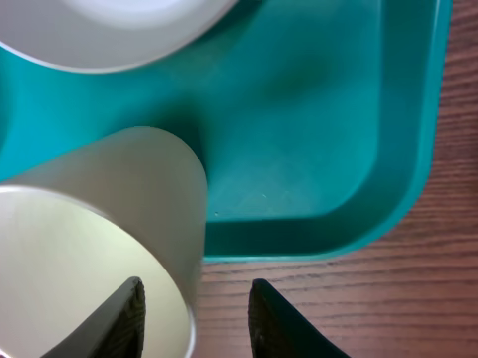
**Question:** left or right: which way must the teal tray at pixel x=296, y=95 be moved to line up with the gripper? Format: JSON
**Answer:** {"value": "left"}

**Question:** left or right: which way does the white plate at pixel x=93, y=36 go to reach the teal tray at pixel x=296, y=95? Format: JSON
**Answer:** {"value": "right"}

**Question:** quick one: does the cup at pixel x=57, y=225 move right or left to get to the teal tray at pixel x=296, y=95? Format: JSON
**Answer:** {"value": "right"}

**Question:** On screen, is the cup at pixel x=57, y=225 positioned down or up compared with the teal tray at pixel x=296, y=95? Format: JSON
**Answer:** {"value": "down"}

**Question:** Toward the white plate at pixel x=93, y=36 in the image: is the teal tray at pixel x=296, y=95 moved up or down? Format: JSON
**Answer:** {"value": "up"}

